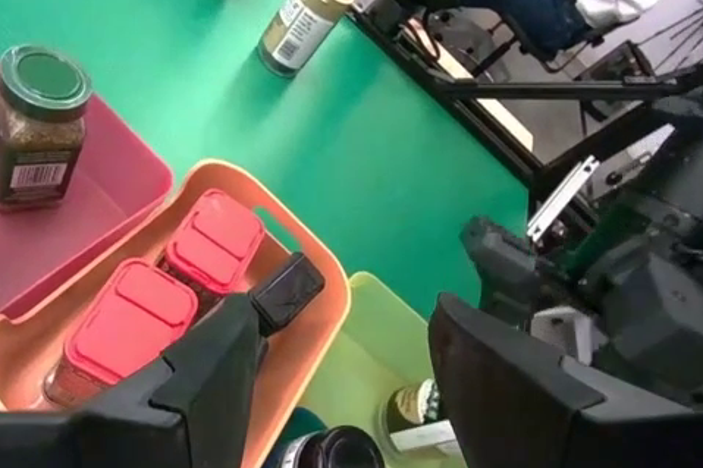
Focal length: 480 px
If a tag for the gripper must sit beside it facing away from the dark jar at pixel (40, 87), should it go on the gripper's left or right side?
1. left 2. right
2. right
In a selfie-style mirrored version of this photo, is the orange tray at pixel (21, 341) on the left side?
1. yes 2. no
2. no
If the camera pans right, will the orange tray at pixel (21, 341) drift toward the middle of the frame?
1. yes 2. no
2. no
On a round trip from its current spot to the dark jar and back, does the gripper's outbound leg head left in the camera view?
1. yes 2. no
1. yes
